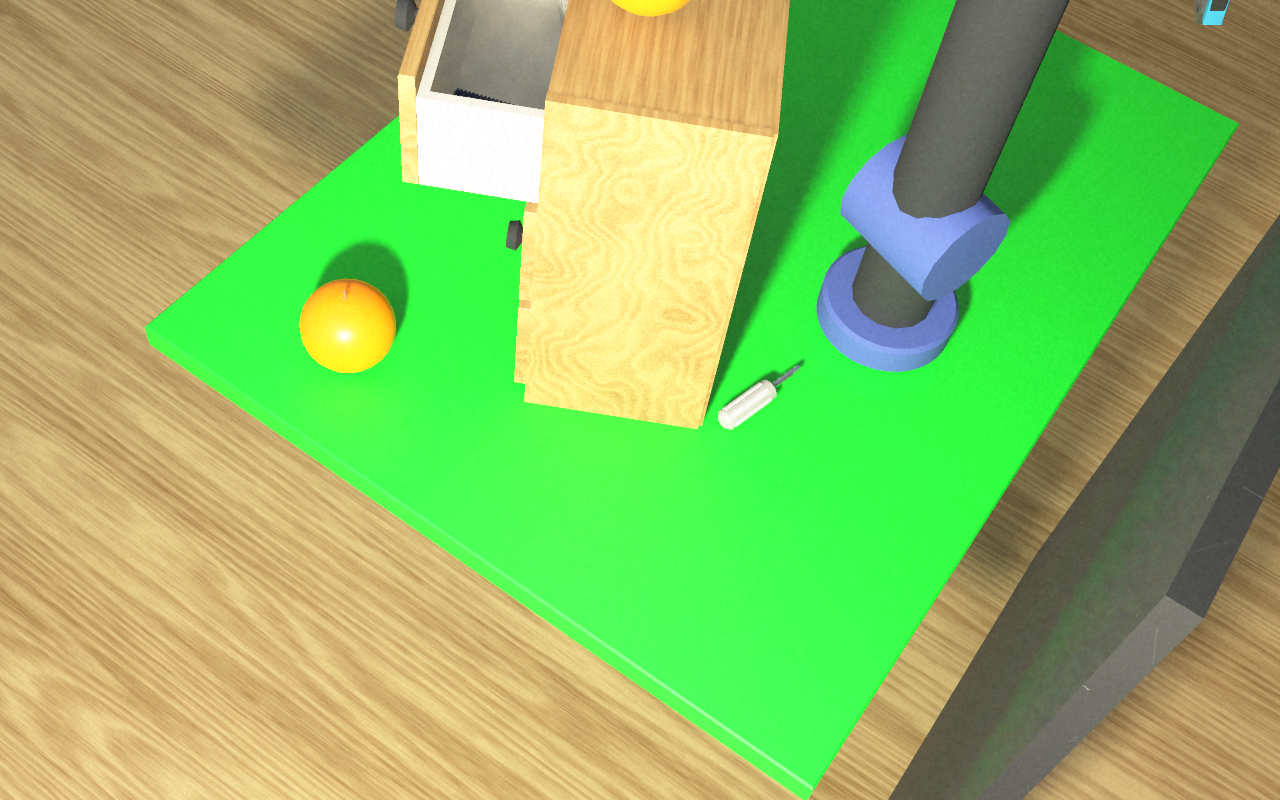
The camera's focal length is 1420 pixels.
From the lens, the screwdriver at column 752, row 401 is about 1.26 metres away.
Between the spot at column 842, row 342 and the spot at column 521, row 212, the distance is 0.34 metres.
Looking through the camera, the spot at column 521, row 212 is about 1.38 metres away.
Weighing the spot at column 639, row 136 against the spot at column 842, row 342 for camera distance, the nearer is the spot at column 639, row 136.
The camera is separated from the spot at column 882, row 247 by 1.23 metres.
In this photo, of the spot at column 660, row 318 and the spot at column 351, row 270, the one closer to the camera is the spot at column 660, row 318.
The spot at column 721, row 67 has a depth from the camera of 1.00 metres.
